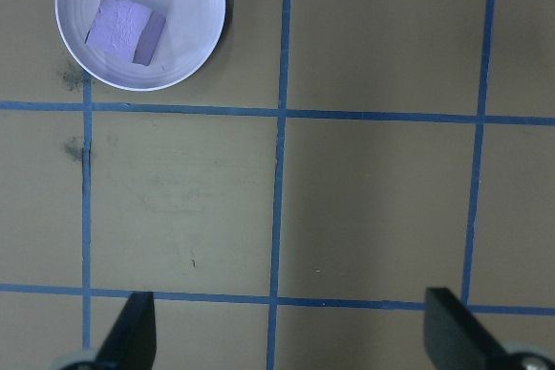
Does the purple block seen at x=125, y=26 measure more than 3.3 cm in width? Return a boolean.
=> true
Which way, right or left, should the purple block seen at x=125, y=26 be shifted to be centred horizontally in the image?
=> right
